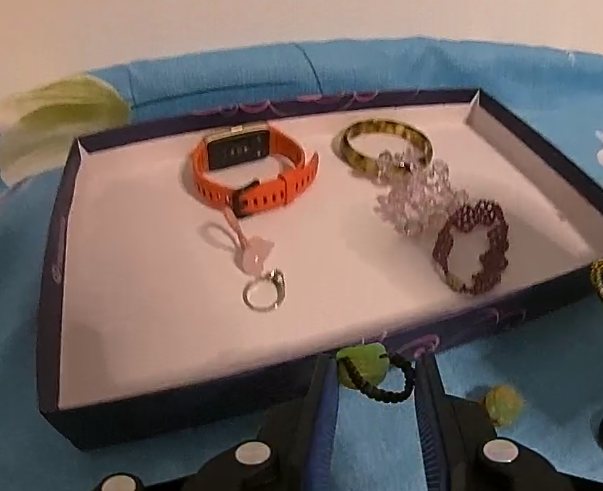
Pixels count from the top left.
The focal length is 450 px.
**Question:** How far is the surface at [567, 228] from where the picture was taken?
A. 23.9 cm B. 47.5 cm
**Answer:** A. 23.9 cm

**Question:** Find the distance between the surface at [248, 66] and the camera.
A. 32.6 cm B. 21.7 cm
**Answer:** A. 32.6 cm

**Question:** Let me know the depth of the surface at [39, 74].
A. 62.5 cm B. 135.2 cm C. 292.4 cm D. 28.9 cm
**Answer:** D. 28.9 cm

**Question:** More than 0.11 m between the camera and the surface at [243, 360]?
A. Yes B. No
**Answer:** A. Yes

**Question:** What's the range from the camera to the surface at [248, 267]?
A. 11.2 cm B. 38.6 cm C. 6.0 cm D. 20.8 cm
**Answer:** D. 20.8 cm

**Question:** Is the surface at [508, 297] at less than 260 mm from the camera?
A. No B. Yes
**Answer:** B. Yes

